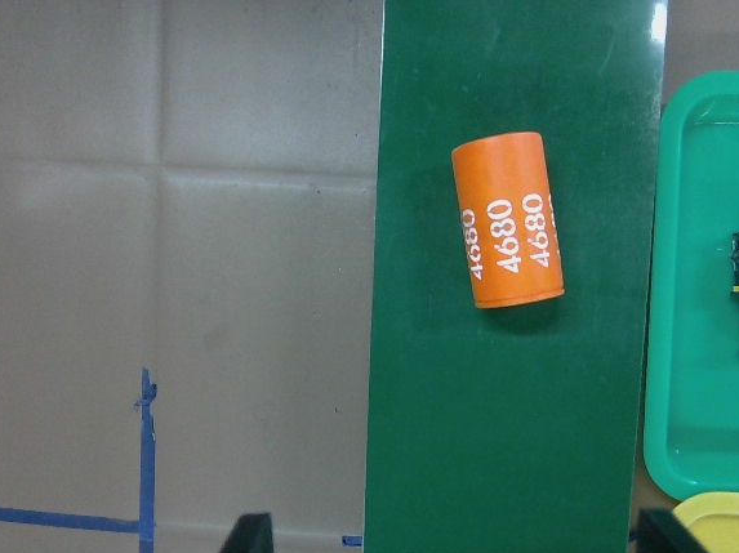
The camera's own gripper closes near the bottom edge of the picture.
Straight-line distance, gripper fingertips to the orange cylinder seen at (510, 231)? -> I'd put it at 167 mm.
